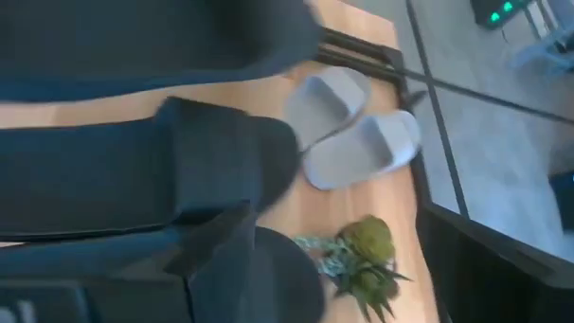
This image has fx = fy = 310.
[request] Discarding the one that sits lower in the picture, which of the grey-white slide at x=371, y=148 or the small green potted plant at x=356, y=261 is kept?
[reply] the grey-white slide
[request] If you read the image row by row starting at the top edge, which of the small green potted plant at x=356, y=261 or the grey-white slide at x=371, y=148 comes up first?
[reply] the grey-white slide
